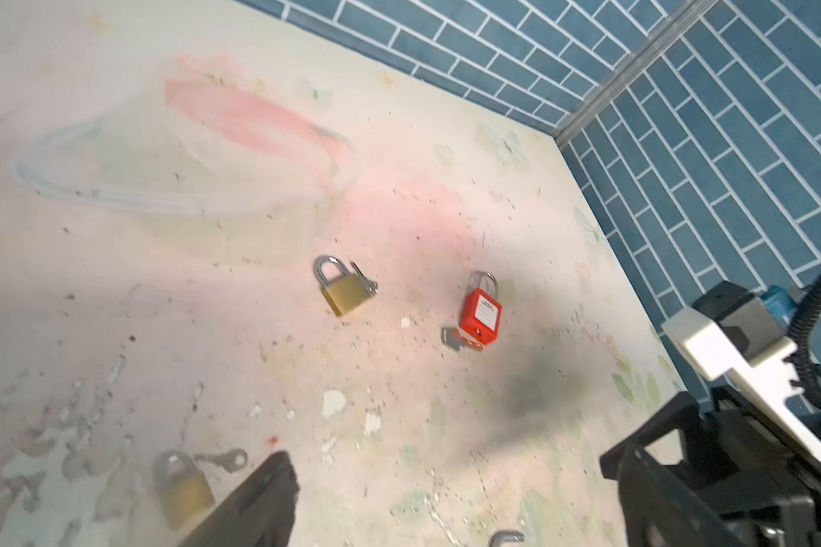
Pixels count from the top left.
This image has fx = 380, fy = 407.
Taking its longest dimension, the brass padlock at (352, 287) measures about five centimetres.
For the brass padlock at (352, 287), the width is four centimetres.
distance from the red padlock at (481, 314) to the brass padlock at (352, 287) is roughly fourteen centimetres
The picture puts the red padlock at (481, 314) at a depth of forty-one centimetres.
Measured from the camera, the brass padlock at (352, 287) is thirty-five centimetres away.
